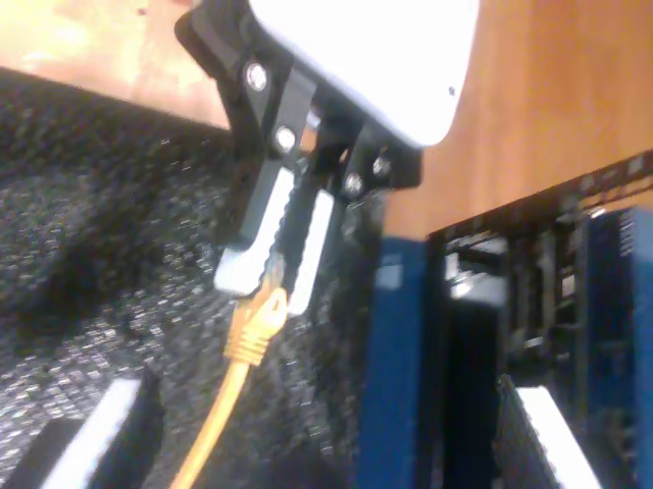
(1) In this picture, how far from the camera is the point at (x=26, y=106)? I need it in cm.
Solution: 48 cm
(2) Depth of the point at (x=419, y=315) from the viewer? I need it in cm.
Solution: 68 cm
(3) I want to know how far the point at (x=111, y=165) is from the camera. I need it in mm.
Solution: 506 mm
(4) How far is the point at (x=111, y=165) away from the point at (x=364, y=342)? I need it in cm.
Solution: 28 cm
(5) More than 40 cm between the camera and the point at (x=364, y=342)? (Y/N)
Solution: Y
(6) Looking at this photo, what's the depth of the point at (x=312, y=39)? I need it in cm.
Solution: 18 cm
